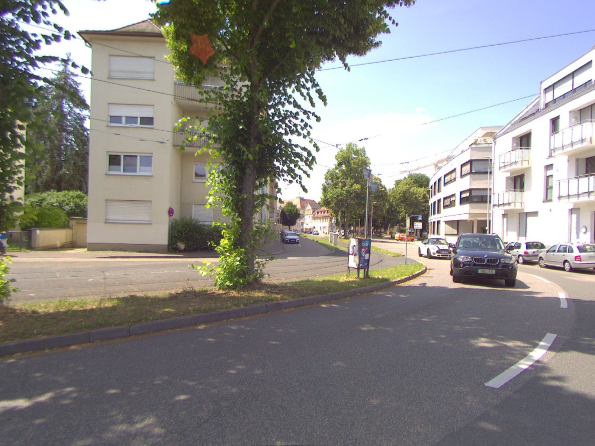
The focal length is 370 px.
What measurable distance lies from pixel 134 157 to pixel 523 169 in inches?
1137

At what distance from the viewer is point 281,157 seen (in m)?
9.28

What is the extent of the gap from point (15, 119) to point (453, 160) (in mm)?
46153

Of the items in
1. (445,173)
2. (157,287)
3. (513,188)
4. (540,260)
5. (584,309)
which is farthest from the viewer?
(445,173)

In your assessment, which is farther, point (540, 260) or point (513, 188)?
point (513, 188)

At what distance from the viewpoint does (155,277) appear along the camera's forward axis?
38.8 ft

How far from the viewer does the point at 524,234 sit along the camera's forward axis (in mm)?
28954

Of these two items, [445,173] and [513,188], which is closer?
[513,188]

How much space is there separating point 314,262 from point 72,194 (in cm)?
2935

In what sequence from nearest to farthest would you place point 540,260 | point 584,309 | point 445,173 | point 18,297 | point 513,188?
1. point 584,309
2. point 18,297
3. point 540,260
4. point 513,188
5. point 445,173

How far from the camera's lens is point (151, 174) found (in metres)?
23.6

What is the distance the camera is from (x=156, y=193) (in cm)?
2360

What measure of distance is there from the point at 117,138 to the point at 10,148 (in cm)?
1951

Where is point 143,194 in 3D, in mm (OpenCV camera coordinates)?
(-9999, -1777, 23553)

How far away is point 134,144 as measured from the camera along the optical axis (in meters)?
23.6

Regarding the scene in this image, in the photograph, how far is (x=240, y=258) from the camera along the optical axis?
8.37 meters

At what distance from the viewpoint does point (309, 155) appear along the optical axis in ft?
26.6

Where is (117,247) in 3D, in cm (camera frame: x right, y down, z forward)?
(-1168, 151, 2347)

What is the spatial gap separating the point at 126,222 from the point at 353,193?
1944 inches

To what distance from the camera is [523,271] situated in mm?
15730

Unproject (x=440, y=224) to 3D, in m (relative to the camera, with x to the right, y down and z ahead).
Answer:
(19.77, 0.24, 51.22)

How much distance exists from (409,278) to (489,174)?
88.9 feet

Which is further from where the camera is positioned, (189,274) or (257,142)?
(189,274)
